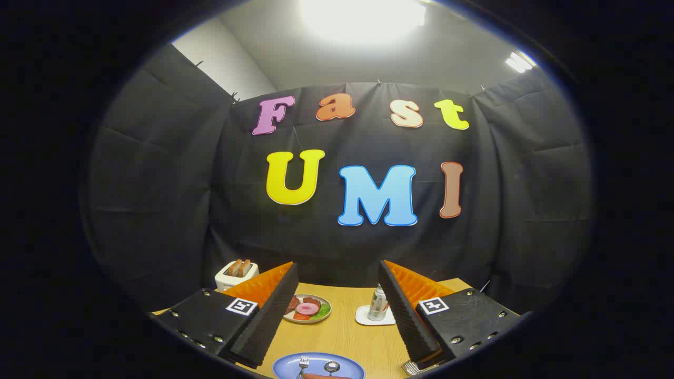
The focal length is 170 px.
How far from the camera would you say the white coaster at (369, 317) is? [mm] About 435mm from the camera.
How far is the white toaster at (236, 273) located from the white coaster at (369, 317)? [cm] 48.3cm or so.
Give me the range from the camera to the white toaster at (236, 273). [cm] Somewhere near 45.5cm.
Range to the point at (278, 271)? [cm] Roughly 11.8cm.
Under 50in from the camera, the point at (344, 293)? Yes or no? yes
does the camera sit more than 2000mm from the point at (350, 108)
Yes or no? no
